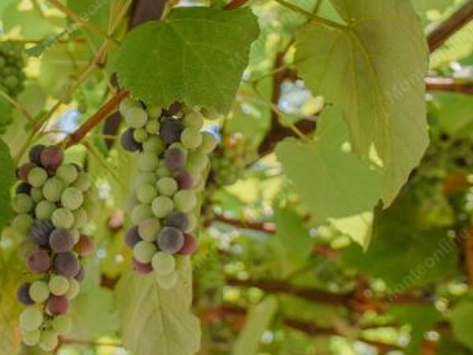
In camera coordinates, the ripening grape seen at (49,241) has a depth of seventy-four centimetres.
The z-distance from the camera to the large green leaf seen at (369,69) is seventy-six centimetres.
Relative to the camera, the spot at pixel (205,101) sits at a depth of seventy-two centimetres.
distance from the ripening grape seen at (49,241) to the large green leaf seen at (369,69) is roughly twenty-four centimetres
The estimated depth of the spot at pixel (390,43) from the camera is seventy-three centimetres.
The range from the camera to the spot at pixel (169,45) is seventy-four centimetres.
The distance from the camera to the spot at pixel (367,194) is ninety-five centimetres.
